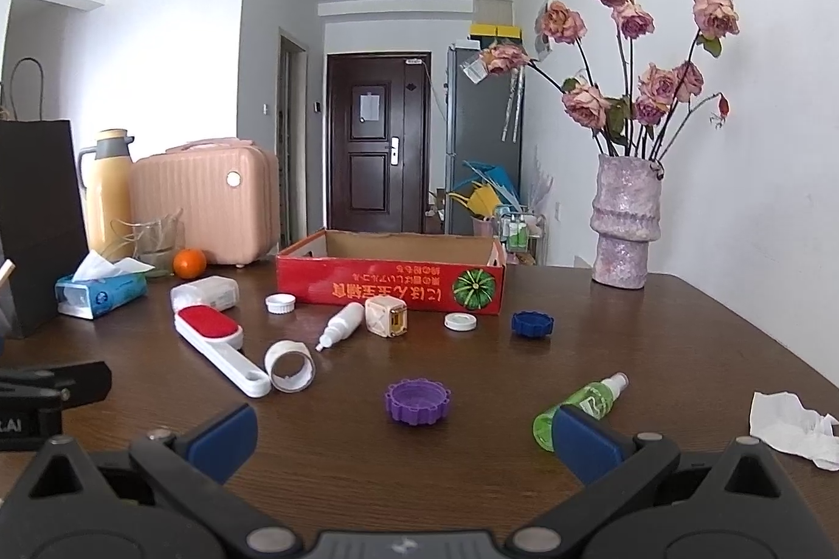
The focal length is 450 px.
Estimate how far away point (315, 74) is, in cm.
435.2
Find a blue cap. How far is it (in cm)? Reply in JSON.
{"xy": [527, 324], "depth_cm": 53.6}
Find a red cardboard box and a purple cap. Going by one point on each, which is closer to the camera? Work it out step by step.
Red cardboard box: at (433, 271), depth ≈ 61.0 cm
Purple cap: at (416, 400), depth ≈ 38.0 cm
Compare the depths: 38.0 < 61.0
Answer: purple cap
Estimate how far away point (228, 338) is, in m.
0.471
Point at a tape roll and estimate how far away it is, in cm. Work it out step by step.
Location: (298, 381)
Edges: (278, 341), (300, 390)
Size in the image = sqrt((300 - 278)^2 + (390 - 341)^2) = 54 px
Real size ≈ 5.1 cm
Depth = focal length * real size / size in the image = 450 * 5.1 / 54 = 42.5 cm
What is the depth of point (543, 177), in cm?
238.9
